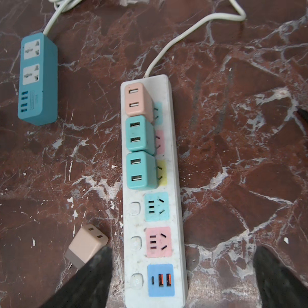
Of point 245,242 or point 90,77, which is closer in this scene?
point 245,242

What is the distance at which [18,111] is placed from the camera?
13.59 inches

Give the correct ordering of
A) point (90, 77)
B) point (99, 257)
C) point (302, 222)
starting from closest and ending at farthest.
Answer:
point (99, 257)
point (302, 222)
point (90, 77)

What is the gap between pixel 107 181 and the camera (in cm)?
30.2

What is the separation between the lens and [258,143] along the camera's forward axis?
0.24 meters

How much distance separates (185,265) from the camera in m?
0.23

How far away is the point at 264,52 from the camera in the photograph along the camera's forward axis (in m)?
0.26

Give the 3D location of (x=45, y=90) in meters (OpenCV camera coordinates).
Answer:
(-0.188, -0.106, 0.345)

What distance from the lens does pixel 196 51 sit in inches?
11.67

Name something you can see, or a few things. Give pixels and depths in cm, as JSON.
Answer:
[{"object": "white strip", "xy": [173, 203], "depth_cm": 23.1}, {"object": "free teal socket", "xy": [156, 207], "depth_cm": 23.8}, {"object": "bench", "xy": [261, 165], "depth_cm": 23.1}]

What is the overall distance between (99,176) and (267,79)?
0.31 meters

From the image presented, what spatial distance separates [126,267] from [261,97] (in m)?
0.30

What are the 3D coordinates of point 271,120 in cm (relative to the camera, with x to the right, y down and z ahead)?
(17.7, -4.8, 23.8)

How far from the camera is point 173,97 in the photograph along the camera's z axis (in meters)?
0.29

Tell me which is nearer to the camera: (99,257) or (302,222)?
(99,257)

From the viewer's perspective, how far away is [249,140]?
242 mm

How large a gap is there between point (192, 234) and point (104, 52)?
1.128 ft
